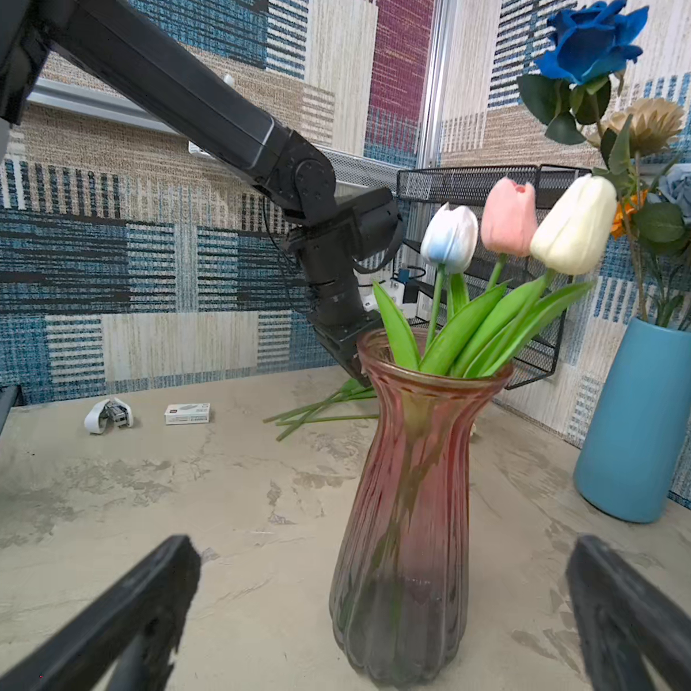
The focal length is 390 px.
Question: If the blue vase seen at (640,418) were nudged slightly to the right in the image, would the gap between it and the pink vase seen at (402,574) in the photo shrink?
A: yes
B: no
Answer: B

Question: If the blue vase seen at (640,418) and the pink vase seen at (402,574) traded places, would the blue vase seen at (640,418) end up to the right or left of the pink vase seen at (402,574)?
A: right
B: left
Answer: B

